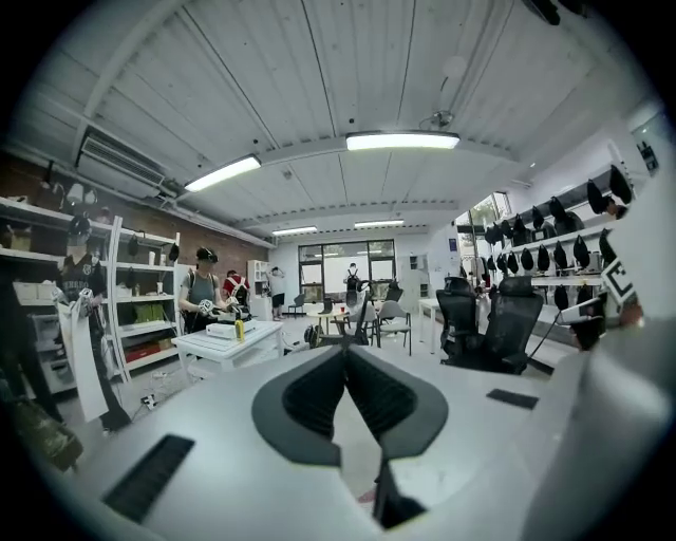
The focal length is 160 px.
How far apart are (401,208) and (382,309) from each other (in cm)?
227.7

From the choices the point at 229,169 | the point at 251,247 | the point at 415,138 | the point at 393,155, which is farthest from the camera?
the point at 251,247

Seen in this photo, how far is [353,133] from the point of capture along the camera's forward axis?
1.237m

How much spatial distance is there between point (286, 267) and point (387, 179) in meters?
3.450

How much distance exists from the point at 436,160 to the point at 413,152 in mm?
423

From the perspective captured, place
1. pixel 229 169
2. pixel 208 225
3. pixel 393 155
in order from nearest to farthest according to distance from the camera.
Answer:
pixel 229 169 < pixel 393 155 < pixel 208 225

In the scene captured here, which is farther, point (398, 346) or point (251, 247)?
point (251, 247)

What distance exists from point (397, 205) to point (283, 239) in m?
3.275

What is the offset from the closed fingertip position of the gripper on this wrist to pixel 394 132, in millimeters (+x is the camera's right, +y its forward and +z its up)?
(488, 1074, 1326)

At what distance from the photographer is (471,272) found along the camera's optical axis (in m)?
4.495

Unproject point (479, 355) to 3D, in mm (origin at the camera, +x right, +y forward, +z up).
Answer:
(1185, 1014, -756)

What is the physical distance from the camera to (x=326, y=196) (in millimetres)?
3000

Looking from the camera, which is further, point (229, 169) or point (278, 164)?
point (278, 164)

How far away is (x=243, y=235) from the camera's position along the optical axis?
368.6 centimetres

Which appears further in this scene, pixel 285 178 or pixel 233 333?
pixel 285 178

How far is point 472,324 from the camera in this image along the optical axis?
1.155 m

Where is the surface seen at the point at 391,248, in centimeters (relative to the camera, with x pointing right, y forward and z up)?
(141.9, 440.4, 55.1)

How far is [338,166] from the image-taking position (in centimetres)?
214.5

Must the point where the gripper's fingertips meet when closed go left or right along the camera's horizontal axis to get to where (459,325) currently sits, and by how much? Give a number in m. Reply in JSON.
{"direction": "right", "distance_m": 1.118}

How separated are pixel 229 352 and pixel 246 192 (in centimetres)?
280.6

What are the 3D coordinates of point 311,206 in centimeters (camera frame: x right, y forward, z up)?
(-68.2, 339.8, 138.1)

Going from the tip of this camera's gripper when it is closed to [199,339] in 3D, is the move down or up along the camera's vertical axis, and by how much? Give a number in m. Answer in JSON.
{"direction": "down", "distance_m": 0.460}

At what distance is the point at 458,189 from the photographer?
102.62 inches

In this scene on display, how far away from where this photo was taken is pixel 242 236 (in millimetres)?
3673

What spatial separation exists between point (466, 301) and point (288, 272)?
4181 mm

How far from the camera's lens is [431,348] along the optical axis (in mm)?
2064

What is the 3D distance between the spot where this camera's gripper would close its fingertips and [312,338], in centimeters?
259.1
